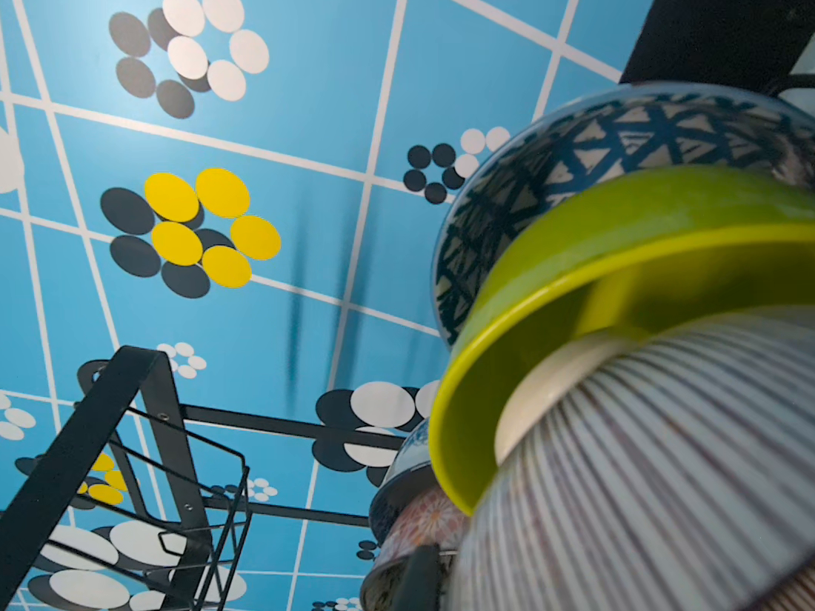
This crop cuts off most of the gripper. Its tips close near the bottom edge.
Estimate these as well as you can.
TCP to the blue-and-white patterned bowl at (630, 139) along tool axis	2 inches.
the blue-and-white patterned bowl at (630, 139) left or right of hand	Right.
